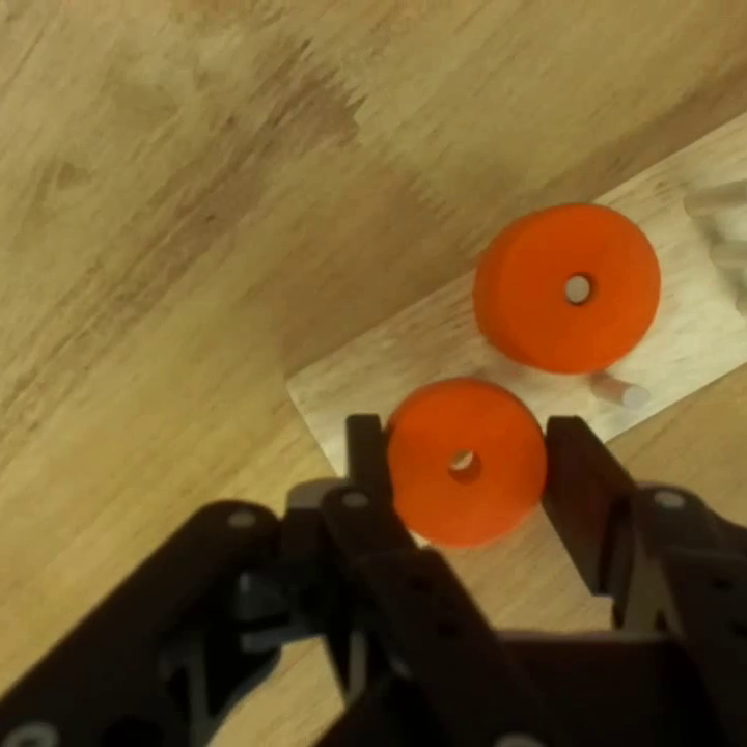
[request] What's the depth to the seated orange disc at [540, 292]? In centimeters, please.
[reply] Around 16.0 cm
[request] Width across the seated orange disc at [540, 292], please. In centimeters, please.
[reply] Around 3.8 cm
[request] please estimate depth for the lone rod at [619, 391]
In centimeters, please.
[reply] Around 18.0 cm
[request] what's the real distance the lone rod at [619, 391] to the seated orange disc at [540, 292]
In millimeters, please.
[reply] Around 38 mm
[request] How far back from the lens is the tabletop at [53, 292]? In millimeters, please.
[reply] Around 193 mm
